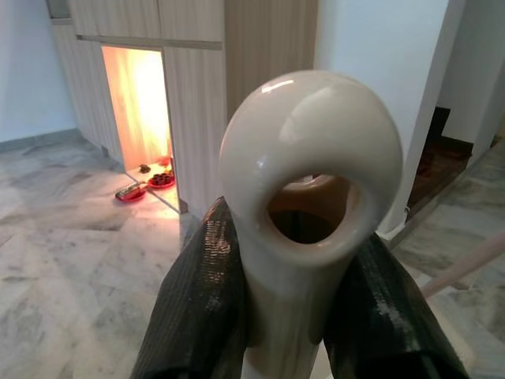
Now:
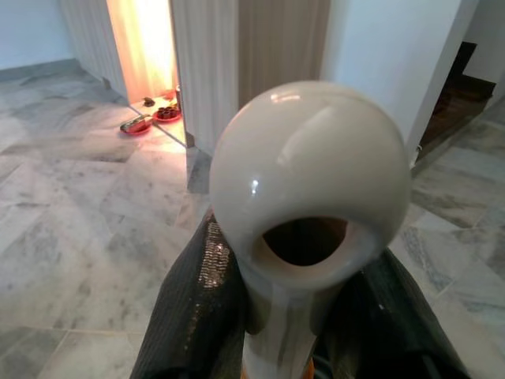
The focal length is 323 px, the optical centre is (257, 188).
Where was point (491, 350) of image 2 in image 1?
out of view
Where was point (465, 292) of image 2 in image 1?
[469, 363]
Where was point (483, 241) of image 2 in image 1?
[482, 303]
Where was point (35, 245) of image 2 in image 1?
[18, 323]
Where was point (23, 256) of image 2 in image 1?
[4, 337]
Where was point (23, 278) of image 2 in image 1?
[0, 364]
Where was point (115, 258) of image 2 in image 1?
[102, 335]
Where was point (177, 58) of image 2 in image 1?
[170, 130]
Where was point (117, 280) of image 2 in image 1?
[103, 361]
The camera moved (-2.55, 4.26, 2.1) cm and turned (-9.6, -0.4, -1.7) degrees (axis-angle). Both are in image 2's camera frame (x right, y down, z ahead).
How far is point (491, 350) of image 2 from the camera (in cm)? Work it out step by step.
Same point in image 1: out of view, so can't triangulate
Depth ≈ 81.8 cm
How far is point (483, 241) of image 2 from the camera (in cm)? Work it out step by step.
Same point in image 1: (482, 303)
Lens distortion: small
Without the rotation = (482, 303) rotated by (9.6, 0.4, 1.7) degrees = (473, 252)
Parallax in y = 252 − 241 = 11 px
Pixels from centre = 252 − 188 = 64 px
Depth = (focal length × move down − pixels from centre × move ahead) / parallax = (323 × 4.26 − 64 × 2.1) / 11 = (1375.98 − 134.4) / 11 = 1241.58 / 11 = 112.9 cm
